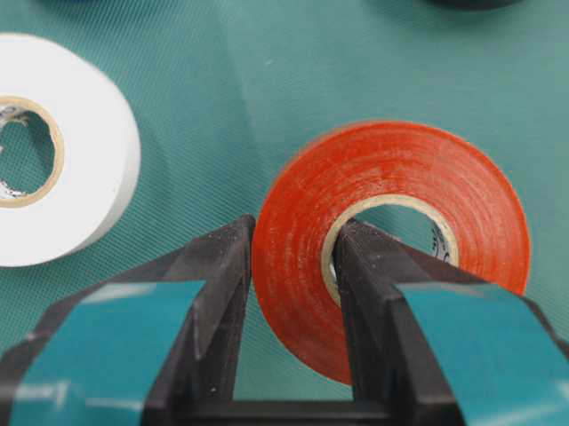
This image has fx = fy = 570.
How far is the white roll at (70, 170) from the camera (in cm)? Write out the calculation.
Real size ≈ 6.5 cm
Edge pixels: (70, 51), (70, 253)
Size in pixels = 253 - 51 = 202 px
Distance from the camera = focal length × real size / size in pixels = 570 × 6.5 / 202 = 18.3 cm
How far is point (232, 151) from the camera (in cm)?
20.0
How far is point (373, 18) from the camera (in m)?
0.19
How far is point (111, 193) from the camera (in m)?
0.18
